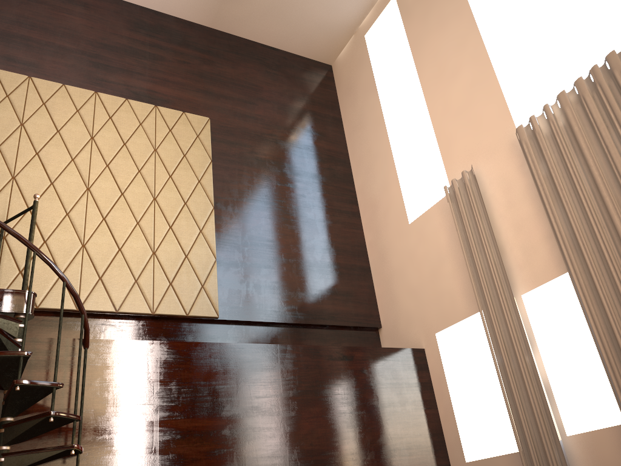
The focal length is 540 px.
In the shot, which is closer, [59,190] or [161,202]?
[59,190]

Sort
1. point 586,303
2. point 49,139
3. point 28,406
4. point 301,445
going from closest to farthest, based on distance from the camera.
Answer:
1. point 28,406
2. point 586,303
3. point 301,445
4. point 49,139

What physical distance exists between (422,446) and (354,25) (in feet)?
16.9

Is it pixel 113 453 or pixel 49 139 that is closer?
pixel 113 453

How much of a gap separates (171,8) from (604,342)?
5.78 m

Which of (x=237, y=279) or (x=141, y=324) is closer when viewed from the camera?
(x=141, y=324)

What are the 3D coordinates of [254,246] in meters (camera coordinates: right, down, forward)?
(-0.58, 0.14, 5.54)

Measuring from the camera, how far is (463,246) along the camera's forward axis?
476 centimetres

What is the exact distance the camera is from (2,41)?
5262 mm

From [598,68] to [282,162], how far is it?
344 centimetres

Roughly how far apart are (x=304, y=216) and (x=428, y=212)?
1412 mm

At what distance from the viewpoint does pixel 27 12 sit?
18.3ft

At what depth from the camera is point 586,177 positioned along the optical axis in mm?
3846

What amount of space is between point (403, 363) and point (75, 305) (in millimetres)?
2916

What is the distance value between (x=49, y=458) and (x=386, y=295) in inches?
141

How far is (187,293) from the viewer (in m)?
4.91

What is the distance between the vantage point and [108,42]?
5.89 m

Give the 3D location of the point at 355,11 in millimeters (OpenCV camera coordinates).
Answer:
(575, -2815, 6848)

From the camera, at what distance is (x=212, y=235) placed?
5.33 m

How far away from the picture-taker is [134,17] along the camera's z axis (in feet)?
20.5

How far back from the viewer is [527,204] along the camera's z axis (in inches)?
171

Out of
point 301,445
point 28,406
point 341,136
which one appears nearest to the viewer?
point 28,406

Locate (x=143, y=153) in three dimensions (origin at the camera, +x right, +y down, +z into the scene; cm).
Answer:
(-167, -79, 539)
